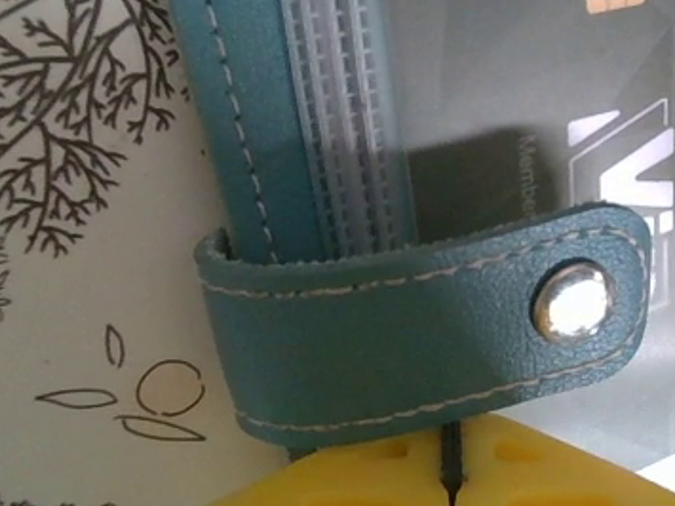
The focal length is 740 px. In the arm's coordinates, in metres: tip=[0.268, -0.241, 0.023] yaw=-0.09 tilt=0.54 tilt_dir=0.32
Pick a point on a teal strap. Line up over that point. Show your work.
Teal strap: pixel (392, 331)
Going straight down, the gripper lands at: (416, 413)
Offset right in the picture: about -0.012 m
Offset up in the picture: about 0.023 m
Picture right, in the arm's axes = (cos(yaw), sin(yaw)) = (cos(-0.09), sin(-0.09)) = (0.996, -0.090)
Picture up, in the arm's axes = (-sin(yaw), cos(yaw)) = (0.090, 0.996)
Move = offset right * picture right + offset up * picture up = -0.012 * (0.996, -0.090) + 0.023 * (0.090, 0.996) = (-0.010, 0.024) m
New position = tip + move = (0.268, -0.241) + (-0.010, 0.024) = (0.258, -0.217) m
Distance to move = sqrt((-0.010)^2 + 0.024^2) = 0.026 m
Lined up before the move (within 0.02 m)? 0.026 >= 0.02, so no
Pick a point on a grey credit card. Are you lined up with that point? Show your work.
Grey credit card: pixel (580, 101)
Going straight down, the gripper lands at: (416, 413)
Offset right in the picture: about 0.016 m
Offset up in the picture: about 0.043 m
Picture right, in the arm's axes = (cos(yaw), sin(yaw)) = (cos(-0.09), sin(-0.09)) = (0.996, -0.090)
Picture up, in the arm's axes = (-sin(yaw), cos(yaw)) = (0.090, 0.996)
Move = offset right * picture right + offset up * picture up = 0.016 * (0.996, -0.090) + 0.043 * (0.090, 0.996) = (0.020, 0.041) m
New position = tip + move = (0.268, -0.241) + (0.020, 0.041) = (0.288, -0.200) m
Distance to move = sqrt(0.020^2 + 0.041^2) = 0.046 m
Lined up (within 0.02 m)? 0.046 >= 0.02, so no
